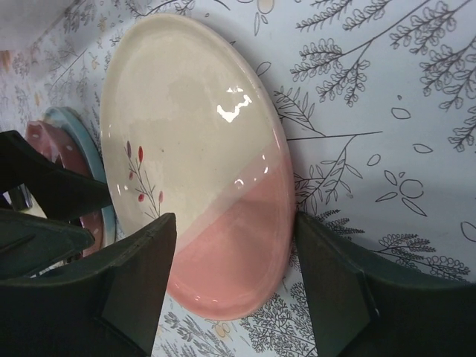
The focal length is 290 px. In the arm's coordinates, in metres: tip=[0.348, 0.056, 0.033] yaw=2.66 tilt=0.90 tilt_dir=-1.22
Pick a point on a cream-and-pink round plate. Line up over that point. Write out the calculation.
Cream-and-pink round plate: at (194, 140)
Where the gripper would land: (255, 210)
Gap right in the picture ≈ -0.051 m
Gap up in the picture ≈ 0.032 m
Picture right, in the arm's axes = (cos(yaw), sin(yaw)) = (cos(2.66), sin(2.66)) = (-0.886, 0.463)
Picture up, in the arm's axes = (-sin(yaw), cos(yaw)) = (-0.463, -0.886)
Move = gap right × picture right + gap up × picture up = -0.051 × (-0.886, 0.463) + 0.032 × (-0.463, -0.886) = (0.030, -0.052) m
Goal = tip + move = (0.348, 0.056) + (0.030, -0.052) = (0.378, 0.004) m
Distance to move = √(0.030² + (-0.052)²) = 0.060 m
Lined up before the move (within 0.02 m)? 0.060 ≥ 0.02, so no
